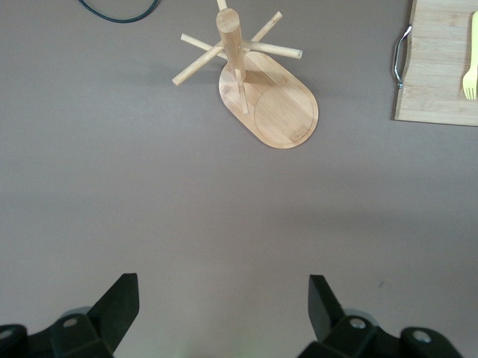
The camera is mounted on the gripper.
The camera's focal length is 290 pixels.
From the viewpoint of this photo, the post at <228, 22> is 29.4 cm away.
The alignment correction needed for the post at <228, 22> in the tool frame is 0.3 cm to the left and 21.3 cm up.
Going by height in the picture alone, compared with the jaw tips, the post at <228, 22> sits higher.
